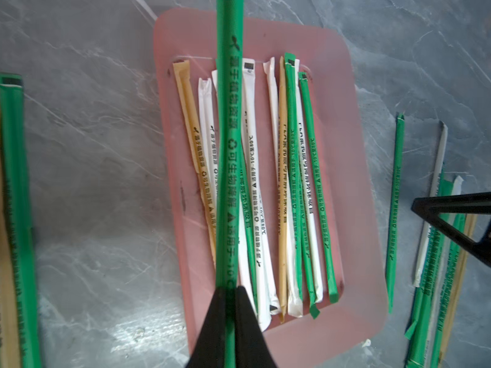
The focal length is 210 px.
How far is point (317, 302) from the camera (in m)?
0.211
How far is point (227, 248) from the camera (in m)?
0.083
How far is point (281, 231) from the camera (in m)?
0.198
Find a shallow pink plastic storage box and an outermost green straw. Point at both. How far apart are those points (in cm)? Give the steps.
Shallow pink plastic storage box: at (304, 341), depth ≈ 19.0 cm
Outermost green straw: at (392, 239), depth ≈ 26.0 cm
Difference in the image plane ≈ 15.3 cm
Depth difference = 26.0 - 19.0 = 7.0 cm
Total distance = √(difference in the image plane² + depth difference²) = √(15.3² + 7.0²) = 16.8 cm
